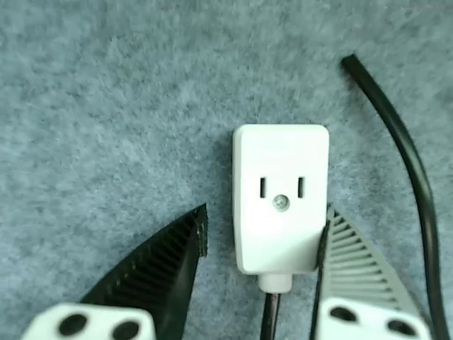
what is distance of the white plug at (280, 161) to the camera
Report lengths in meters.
0.109
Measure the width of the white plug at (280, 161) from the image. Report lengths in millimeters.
32
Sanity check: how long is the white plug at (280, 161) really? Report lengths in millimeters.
59
